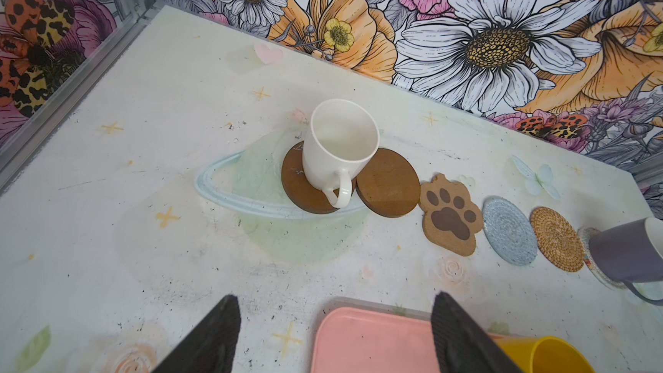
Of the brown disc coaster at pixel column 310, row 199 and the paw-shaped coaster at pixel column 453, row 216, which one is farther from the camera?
The paw-shaped coaster.
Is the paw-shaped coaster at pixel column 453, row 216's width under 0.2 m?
Yes.
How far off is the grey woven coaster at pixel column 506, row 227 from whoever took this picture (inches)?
17.1 in.
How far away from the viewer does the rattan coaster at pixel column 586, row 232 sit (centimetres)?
49.0 cm.
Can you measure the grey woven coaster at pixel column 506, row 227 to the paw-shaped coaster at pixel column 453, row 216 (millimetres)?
105 mm.
